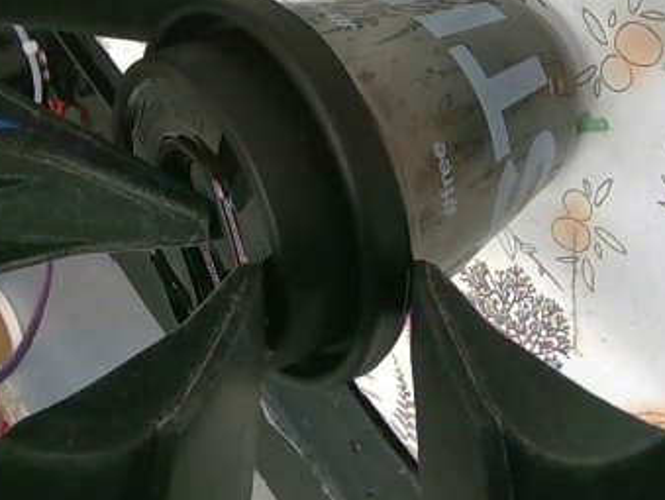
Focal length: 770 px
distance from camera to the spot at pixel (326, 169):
13.8 cm
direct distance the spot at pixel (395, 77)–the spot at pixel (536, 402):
8.3 cm
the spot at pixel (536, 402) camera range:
8.2 cm
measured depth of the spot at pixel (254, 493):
10.5 cm
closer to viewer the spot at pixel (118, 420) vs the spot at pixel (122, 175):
the spot at pixel (118, 420)
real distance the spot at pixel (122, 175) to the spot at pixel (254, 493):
6.9 cm
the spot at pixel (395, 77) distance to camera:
14.8 cm
